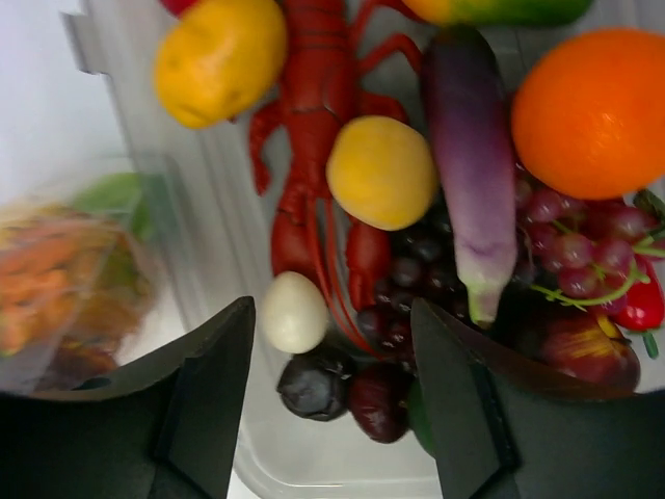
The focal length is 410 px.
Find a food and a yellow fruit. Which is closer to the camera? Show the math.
Food: at (589, 106), depth ≈ 17.3 cm
Yellow fruit: at (220, 59), depth ≈ 22.0 cm
Depths: 17.3 < 22.0
Closer to the camera: food
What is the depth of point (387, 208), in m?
0.23
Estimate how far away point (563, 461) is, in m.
0.06
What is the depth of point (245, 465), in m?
0.27
